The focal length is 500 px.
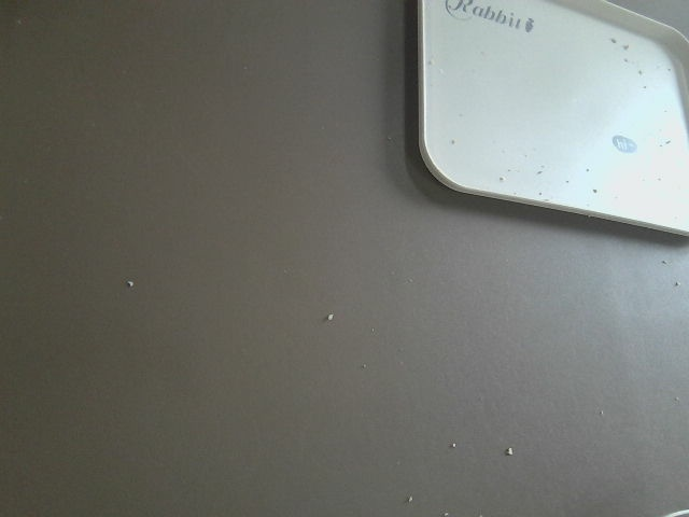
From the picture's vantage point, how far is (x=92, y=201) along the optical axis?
27.1 centimetres

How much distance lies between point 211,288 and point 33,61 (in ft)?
0.533

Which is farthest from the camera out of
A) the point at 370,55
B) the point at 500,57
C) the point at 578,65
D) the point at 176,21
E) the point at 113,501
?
the point at 578,65

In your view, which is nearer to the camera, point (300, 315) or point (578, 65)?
point (300, 315)

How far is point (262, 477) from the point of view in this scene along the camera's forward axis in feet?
0.859

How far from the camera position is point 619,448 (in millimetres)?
344

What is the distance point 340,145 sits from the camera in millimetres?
334

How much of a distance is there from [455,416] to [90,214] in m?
0.241

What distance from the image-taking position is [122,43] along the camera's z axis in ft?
0.989

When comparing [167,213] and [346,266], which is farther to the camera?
[346,266]

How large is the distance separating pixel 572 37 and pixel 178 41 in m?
0.338

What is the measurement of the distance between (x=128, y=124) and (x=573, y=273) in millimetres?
319

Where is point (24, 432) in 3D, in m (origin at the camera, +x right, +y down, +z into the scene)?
(-0.149, 0.080, 0.232)

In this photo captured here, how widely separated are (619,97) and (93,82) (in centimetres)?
42.1

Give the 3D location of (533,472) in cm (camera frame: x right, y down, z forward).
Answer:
(11.9, 13.4, 31.7)

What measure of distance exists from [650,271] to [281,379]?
12.27 inches

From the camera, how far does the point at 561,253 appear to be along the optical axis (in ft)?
1.228

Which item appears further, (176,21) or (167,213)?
(176,21)

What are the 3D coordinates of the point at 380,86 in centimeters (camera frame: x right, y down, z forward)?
(2.5, -12.5, 35.9)

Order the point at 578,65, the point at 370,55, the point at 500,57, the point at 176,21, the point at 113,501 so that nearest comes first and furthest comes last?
1. the point at 113,501
2. the point at 176,21
3. the point at 370,55
4. the point at 500,57
5. the point at 578,65

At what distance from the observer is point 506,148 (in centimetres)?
38.0

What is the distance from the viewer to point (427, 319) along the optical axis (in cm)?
32.1

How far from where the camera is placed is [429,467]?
0.294 m
